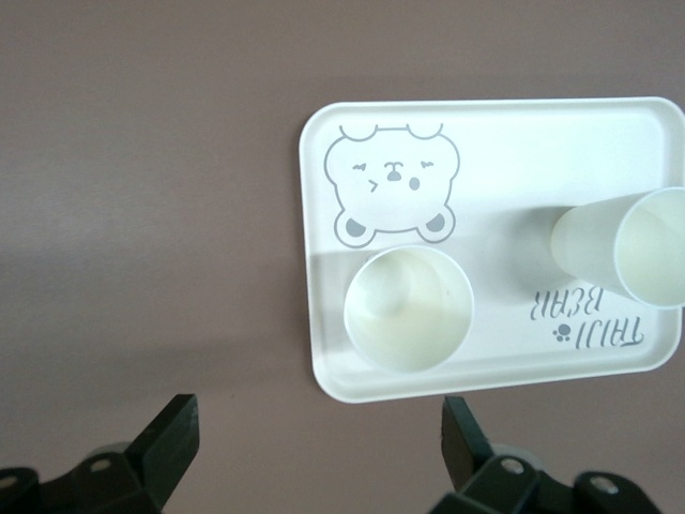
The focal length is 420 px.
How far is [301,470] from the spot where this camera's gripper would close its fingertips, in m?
0.196

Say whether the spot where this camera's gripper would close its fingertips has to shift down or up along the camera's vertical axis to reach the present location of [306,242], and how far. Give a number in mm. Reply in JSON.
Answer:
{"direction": "up", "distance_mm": 76}

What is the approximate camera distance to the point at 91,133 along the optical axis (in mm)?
284

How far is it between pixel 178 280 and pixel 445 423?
22.6cm

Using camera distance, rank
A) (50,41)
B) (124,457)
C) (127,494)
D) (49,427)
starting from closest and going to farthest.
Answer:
1. (127,494)
2. (124,457)
3. (50,41)
4. (49,427)

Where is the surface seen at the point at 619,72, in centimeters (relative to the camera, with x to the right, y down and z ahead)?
(21.7, -15.0, 32.6)

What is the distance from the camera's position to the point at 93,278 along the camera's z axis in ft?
0.966

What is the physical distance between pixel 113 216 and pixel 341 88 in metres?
0.187

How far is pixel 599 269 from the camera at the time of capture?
10.94 inches

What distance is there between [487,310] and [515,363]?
5.3cm

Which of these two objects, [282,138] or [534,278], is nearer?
[282,138]

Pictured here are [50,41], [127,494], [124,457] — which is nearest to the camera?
[127,494]

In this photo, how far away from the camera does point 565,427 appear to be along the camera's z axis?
0.354 metres

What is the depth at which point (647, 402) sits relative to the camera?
361 millimetres

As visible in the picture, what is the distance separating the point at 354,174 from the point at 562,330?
215 mm

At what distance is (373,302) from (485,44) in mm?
213

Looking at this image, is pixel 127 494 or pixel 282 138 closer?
pixel 127 494

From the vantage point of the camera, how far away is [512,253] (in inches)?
12.96

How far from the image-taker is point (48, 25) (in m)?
0.274

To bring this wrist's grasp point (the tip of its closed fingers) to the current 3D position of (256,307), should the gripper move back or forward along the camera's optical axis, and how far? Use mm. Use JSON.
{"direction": "forward", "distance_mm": 147}

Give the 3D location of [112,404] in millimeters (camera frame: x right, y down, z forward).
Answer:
(-173, 106, 305)

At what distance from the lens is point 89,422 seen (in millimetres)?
304

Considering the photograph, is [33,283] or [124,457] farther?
[33,283]

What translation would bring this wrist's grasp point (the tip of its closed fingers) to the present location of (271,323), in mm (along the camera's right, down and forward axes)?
(-46, -15, 149)

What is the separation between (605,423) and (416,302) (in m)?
0.206

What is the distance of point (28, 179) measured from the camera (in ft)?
0.927

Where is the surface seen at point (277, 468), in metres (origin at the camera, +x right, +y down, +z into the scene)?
(-0.054, 0.163, 0.326)
